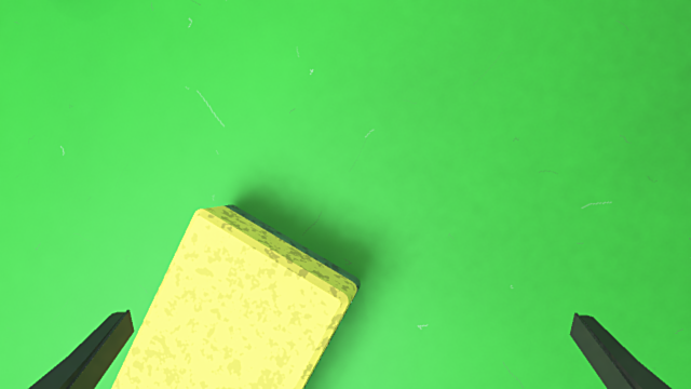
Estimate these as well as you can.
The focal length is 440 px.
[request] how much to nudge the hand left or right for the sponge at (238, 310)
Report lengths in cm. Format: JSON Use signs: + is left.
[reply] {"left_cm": 3.6}
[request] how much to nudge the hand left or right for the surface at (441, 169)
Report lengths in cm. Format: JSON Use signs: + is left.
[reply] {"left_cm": -3.0}
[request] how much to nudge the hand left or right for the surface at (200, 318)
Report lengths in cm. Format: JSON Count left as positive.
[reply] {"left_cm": 4.9}
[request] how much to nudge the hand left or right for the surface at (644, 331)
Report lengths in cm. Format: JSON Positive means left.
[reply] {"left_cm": -9.3}
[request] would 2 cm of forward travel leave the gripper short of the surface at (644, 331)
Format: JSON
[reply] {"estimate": true}
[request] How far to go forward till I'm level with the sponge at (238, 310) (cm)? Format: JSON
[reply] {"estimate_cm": 3.6}
